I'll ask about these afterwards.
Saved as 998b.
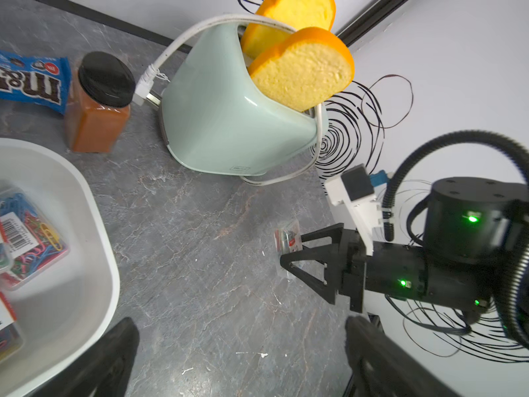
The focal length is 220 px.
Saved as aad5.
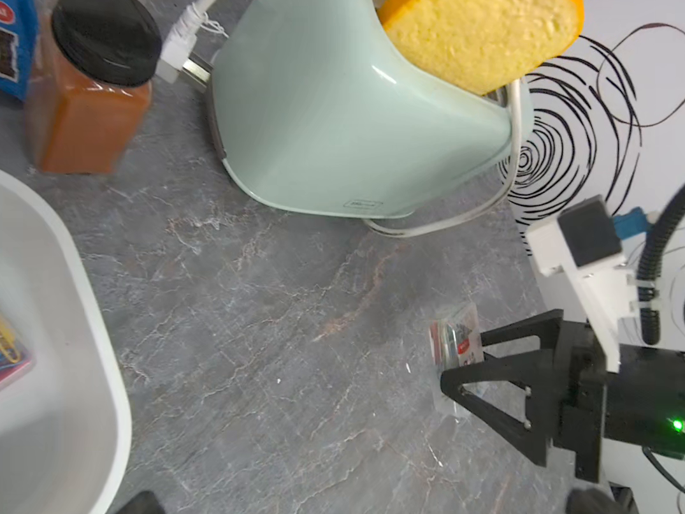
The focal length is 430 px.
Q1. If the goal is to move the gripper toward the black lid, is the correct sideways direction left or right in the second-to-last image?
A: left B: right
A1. A

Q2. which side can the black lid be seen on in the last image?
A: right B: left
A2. B

